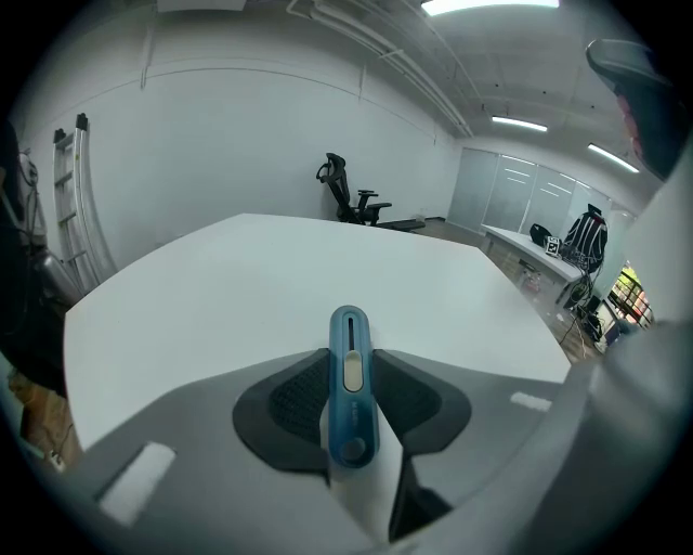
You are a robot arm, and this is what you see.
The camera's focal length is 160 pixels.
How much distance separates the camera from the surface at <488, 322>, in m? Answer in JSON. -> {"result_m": 0.18}
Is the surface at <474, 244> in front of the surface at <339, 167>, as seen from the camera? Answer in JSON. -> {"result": false}
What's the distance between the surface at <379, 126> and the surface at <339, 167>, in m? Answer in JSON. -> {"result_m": 2.10}
